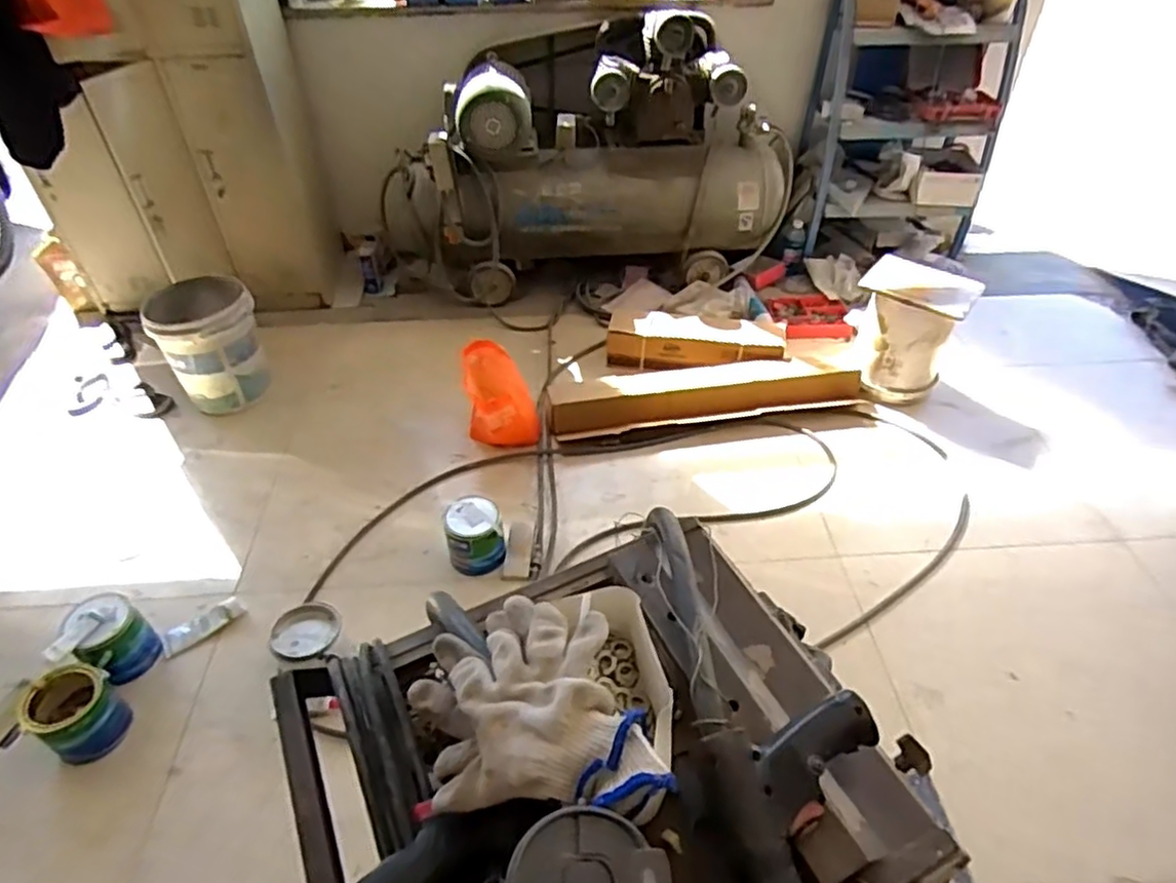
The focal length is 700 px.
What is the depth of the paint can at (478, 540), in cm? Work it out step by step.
Edges: (474, 495), (474, 576)
Physical size ≈ 21.6 cm
Size in the image = 576 - 495 = 81 px
Distance = focal length × physical size / size in the image = 700 × 21.6 / 81 = 186.7 cm
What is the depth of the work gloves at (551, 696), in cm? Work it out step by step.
Edges: (407, 701), (672, 701)
Physical size ≈ 20.3 cm
Size in the image = 672 - 407 = 265 px
Distance = focal length × physical size / size in the image = 700 × 20.3 / 265 = 53.6 cm
